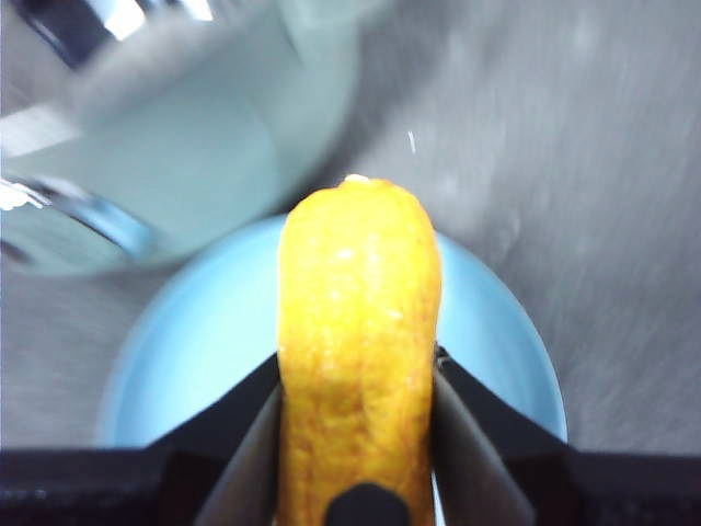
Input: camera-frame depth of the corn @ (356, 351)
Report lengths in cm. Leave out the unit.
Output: 9.4
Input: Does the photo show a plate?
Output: yes
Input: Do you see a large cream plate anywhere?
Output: no
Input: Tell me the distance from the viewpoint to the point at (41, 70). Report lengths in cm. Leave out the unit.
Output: 27.0
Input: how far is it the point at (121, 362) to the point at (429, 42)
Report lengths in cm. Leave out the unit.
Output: 25.7
